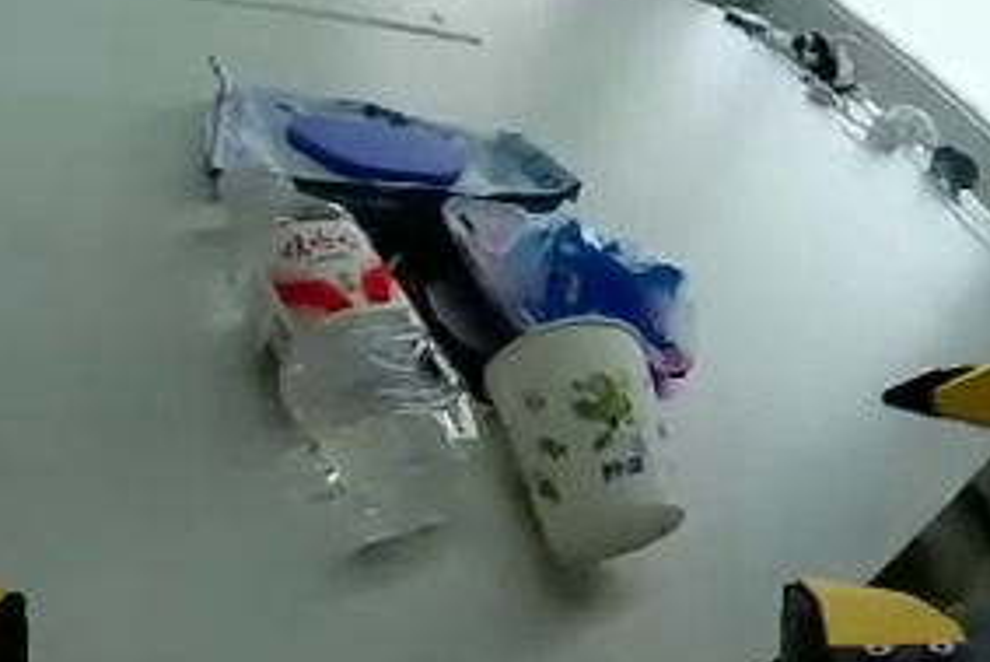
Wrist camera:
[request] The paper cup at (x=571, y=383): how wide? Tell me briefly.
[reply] From the image, the width of the paper cup at (x=571, y=383) is estimated at 0.058 metres.
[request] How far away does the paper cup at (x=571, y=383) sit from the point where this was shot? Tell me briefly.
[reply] The distance between the lens and the paper cup at (x=571, y=383) is 0.275 metres.
